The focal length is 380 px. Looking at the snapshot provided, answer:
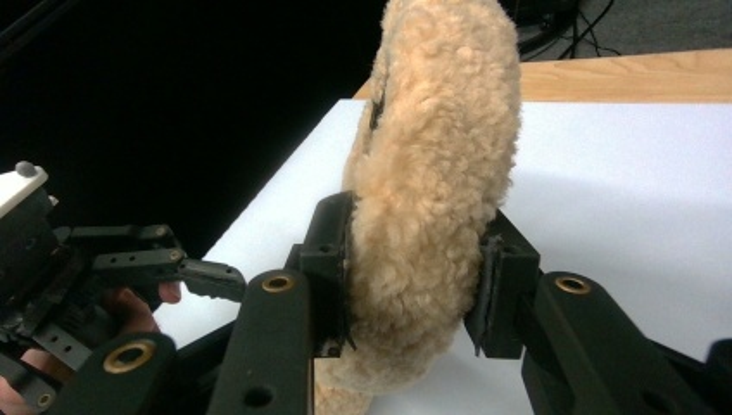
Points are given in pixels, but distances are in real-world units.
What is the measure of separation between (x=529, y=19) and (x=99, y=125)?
63.37 inches

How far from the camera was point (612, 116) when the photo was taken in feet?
1.065

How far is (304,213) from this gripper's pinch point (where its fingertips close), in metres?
0.369

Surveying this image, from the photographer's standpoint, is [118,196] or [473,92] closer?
[473,92]

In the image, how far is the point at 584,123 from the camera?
33.5cm

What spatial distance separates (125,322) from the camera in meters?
0.244

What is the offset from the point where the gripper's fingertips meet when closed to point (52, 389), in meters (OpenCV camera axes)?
(-0.147, 0.074, 0.052)

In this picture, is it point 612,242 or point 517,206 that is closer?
point 612,242

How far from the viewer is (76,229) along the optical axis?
21.9 cm

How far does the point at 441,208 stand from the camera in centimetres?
7.9

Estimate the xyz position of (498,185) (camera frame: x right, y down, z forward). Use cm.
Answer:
(3.0, -0.5, 8.6)

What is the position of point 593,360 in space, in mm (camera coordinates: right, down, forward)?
(31, 21, 51)

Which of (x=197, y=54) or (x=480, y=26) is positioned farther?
(x=197, y=54)

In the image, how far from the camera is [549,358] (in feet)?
0.215

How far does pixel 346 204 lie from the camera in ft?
0.309

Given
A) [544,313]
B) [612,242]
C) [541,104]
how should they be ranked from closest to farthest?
[544,313], [612,242], [541,104]

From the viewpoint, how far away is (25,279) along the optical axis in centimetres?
19.1

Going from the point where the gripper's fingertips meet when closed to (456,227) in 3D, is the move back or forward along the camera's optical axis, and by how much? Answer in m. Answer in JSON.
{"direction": "back", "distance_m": 0.031}

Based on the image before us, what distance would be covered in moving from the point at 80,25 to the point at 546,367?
84.6 centimetres

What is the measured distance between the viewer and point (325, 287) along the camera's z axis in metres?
0.076

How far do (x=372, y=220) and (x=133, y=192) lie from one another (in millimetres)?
818

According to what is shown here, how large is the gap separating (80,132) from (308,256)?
795mm

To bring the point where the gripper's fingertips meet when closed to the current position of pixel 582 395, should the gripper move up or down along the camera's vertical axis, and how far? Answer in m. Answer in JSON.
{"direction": "down", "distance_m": 0.019}

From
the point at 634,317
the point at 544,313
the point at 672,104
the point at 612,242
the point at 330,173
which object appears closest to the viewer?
the point at 544,313

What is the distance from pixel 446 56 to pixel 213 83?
2.789 feet

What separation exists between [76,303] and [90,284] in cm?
1.1

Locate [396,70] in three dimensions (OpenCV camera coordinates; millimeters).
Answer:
(7, -30, 81)
